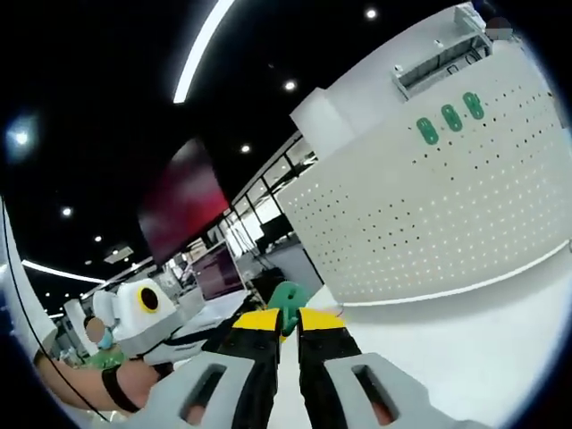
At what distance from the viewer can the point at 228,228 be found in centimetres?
656.4

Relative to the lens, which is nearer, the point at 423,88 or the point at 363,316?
the point at 363,316

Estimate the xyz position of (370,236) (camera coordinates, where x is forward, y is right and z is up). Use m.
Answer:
(0.364, 0.168, -0.032)

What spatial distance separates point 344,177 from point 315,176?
0.225ft

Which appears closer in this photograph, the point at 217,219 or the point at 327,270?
the point at 327,270

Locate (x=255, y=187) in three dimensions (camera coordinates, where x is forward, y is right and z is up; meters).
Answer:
(5.275, -0.961, 0.955)

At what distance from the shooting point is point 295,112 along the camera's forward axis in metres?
2.755

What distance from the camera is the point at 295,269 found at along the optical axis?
2.387 metres

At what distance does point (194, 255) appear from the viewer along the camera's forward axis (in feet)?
16.984

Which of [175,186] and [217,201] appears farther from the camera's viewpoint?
[175,186]

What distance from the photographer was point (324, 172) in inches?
14.97

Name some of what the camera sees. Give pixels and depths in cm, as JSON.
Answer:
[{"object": "green clip", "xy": [288, 302], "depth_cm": 12.1}]

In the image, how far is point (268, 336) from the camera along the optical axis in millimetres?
72

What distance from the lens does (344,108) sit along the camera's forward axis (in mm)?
2428

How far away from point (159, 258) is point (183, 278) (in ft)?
15.131

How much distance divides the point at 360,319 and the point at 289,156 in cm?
406.7

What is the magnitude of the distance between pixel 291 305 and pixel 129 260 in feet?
23.051

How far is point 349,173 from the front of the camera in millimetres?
345
